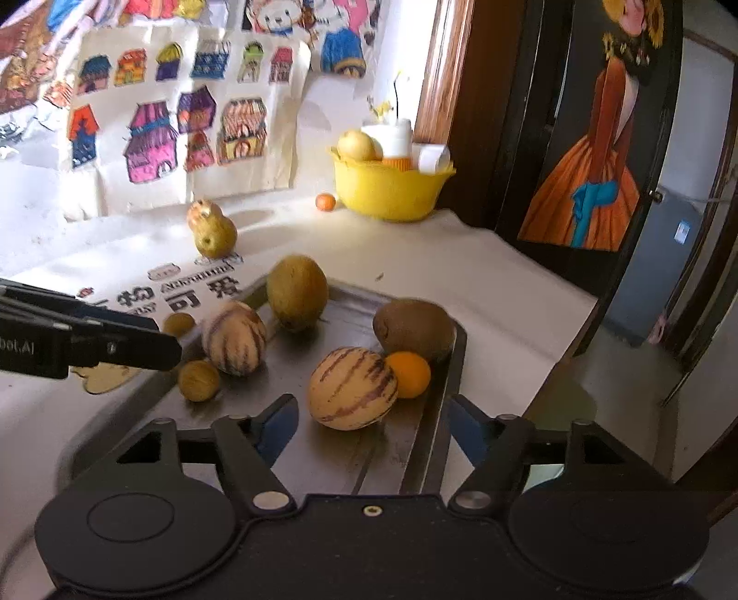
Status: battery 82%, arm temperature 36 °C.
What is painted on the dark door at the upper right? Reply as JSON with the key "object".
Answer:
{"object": "a woman in an orange dress"}
Compare the depth of the steel tray at [455, 369] and the tabletop at [461, 258]. Which is farther?
Answer:
The tabletop
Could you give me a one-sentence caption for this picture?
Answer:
A black robot gripper reaches toward a metal tray of assorted fruit on a pale table, with colourful drawings on the wall behind.
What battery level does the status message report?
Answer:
The battery level is reported as 82%.
Need depth of the spot at pixel [231, 489] from the camera.
Answer:
5.7 cm
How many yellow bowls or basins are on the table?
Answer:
There is one yellow basin on the table.
